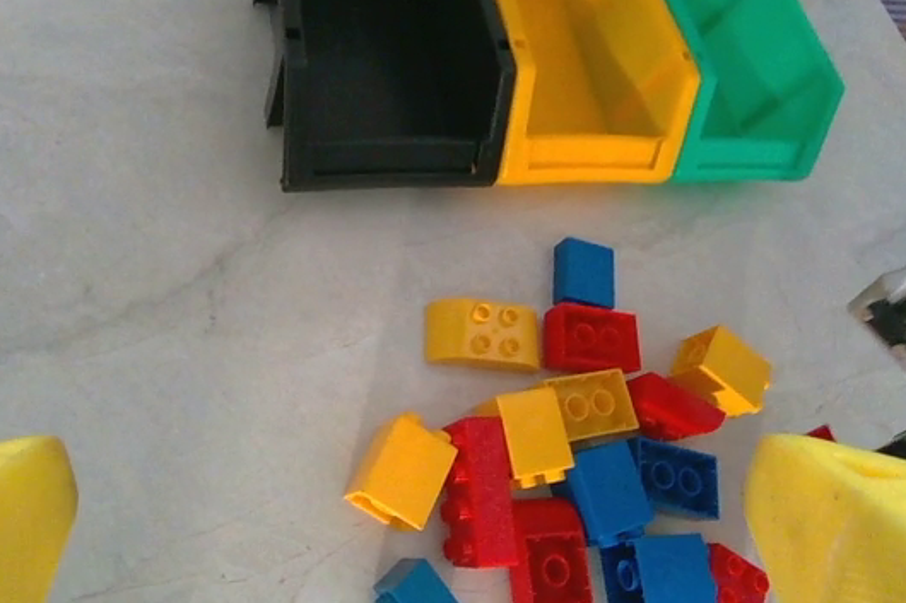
Which side of the yellow brick seen at (594, 400) is the inner side, facing the yellow lego seen at (404, 468), in the image, right or left? left
If the blue brick seen at (582, 263) tows the yellow lego seen at (404, 468) behind it, which way is the pair heading in the image, left or right? right
Hit the yellow brick seen at (594, 400) from its left side, as seen in the image: would it move toward the picture's middle? no
